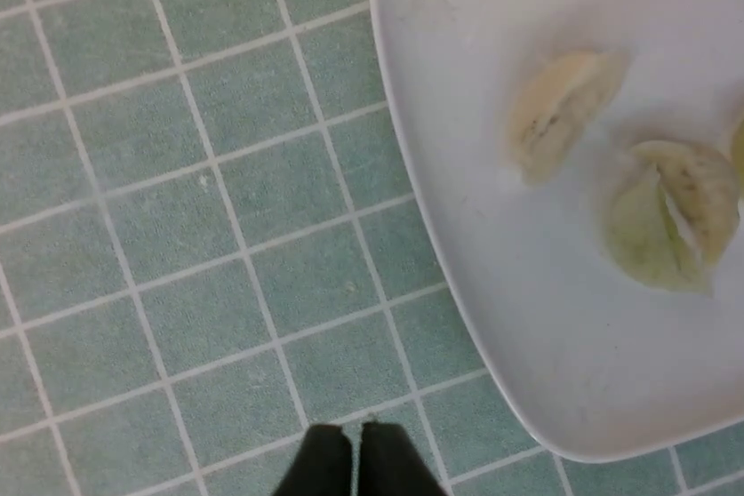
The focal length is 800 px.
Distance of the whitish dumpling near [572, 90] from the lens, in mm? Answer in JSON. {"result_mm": 314}
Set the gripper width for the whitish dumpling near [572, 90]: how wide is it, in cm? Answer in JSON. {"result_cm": 2.9}
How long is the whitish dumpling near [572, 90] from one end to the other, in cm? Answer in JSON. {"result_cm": 5.2}
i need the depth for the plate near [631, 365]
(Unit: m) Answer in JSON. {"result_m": 0.334}
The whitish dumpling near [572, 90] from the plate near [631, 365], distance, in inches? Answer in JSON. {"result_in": 4.6}
